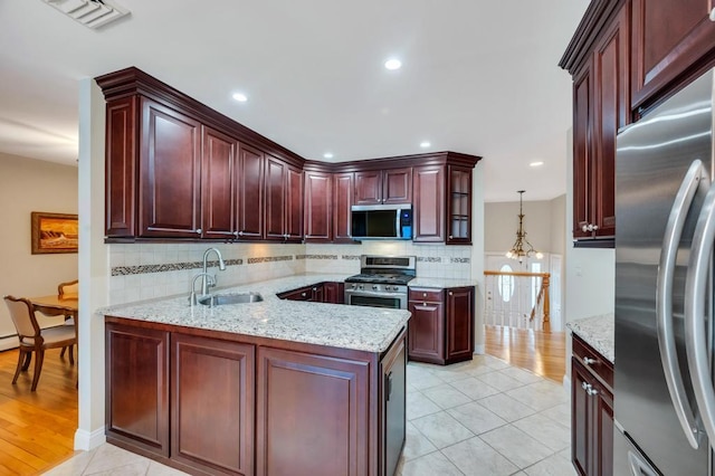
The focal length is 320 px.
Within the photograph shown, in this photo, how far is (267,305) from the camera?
2.34 m

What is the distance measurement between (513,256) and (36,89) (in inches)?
340

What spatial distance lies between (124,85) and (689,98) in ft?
9.17

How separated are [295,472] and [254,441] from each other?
10.9 inches

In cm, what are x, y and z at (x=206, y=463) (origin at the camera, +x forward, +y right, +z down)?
(190, -89, 132)

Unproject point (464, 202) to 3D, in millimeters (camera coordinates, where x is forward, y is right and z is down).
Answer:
(4109, 1356, -447)

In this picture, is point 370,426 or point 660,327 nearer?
point 660,327

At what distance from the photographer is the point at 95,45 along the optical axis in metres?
1.83

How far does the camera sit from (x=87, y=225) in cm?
217

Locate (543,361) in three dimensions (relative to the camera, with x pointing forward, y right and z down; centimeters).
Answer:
(389, 224, 149)

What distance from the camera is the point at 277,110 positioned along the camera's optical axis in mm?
2701

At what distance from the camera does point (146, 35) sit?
5.69 feet

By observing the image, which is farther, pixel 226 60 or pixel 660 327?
pixel 226 60

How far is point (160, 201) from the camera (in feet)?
7.46

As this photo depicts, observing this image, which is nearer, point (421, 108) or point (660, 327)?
point (660, 327)

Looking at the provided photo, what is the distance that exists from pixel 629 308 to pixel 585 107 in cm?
113

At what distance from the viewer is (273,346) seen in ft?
5.62

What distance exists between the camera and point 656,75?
1062 millimetres

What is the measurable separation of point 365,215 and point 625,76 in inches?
125

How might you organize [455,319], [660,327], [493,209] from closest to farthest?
1. [660,327]
2. [455,319]
3. [493,209]

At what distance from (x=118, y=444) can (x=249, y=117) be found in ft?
8.66

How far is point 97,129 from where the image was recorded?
223 centimetres

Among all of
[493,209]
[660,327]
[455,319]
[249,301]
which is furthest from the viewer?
[493,209]
